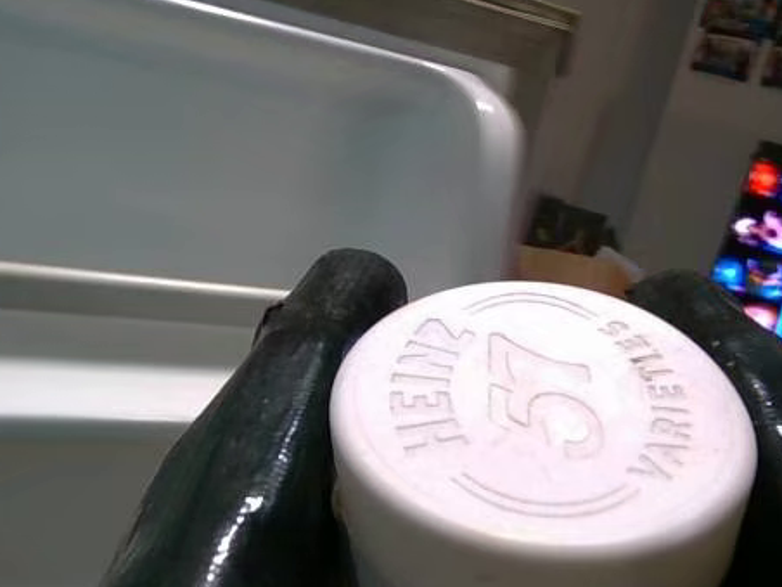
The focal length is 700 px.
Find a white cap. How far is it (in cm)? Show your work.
Position in the image: (545, 454)
Opposite edges: (338, 483), (749, 483)
Span in pixels = 749 - 338 = 411 px
True span: about 3.4 cm
Depth = focal length * true span / span in pixels = 700 * 3.4 / 411 = 5.8 cm
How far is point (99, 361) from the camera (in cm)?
20.8
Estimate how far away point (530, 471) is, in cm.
5.7
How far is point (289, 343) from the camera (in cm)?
7.0
